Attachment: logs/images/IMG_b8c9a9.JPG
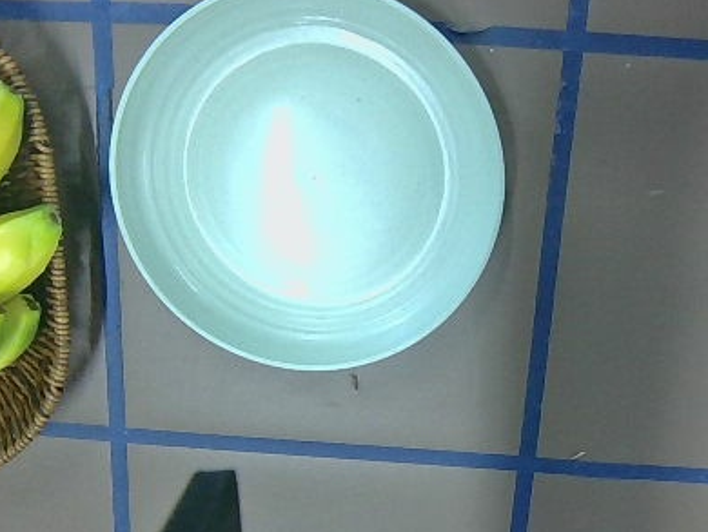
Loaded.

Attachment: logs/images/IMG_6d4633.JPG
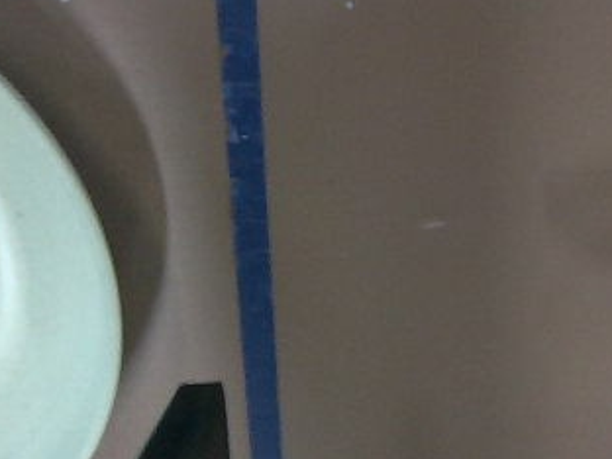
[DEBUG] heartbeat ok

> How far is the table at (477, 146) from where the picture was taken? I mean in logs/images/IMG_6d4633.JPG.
24.1 cm.
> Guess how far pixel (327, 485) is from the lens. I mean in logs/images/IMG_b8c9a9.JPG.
50.5 cm.
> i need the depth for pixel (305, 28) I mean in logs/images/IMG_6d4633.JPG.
22.9 cm.
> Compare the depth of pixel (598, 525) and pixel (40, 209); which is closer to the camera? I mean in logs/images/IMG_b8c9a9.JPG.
Pixel (40, 209).
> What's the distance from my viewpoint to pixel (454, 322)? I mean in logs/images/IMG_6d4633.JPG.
26.8 cm.
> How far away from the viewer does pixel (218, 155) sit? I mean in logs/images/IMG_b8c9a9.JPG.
44.8 cm.
